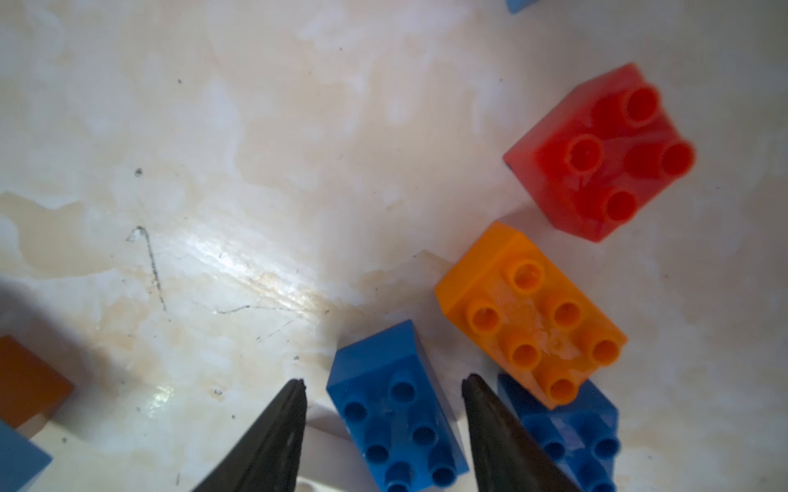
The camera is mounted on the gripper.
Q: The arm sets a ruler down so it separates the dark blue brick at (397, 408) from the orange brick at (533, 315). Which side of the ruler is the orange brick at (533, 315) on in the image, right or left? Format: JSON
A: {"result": "right"}
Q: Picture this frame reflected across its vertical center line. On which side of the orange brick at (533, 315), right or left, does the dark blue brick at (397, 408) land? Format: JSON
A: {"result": "right"}
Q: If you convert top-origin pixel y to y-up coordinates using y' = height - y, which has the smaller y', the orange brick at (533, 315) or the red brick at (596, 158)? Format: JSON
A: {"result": "the orange brick"}
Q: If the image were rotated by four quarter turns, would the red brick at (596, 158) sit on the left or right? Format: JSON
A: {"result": "right"}
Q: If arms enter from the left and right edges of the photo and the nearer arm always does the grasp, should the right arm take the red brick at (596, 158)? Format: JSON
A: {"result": "yes"}
